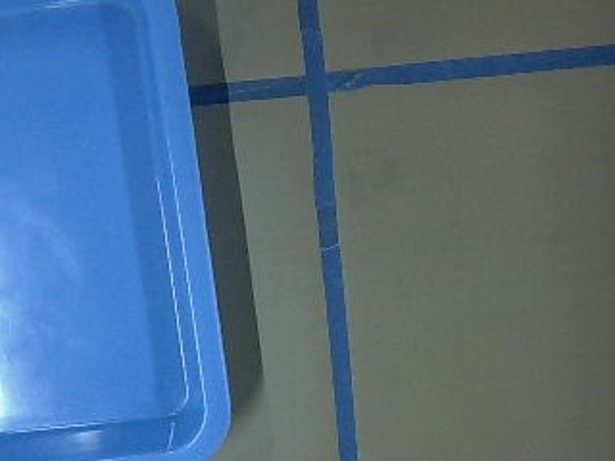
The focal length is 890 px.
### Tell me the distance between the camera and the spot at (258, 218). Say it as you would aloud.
forty-seven centimetres

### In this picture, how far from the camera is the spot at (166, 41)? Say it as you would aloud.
forty-three centimetres

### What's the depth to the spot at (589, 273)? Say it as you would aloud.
forty-seven centimetres

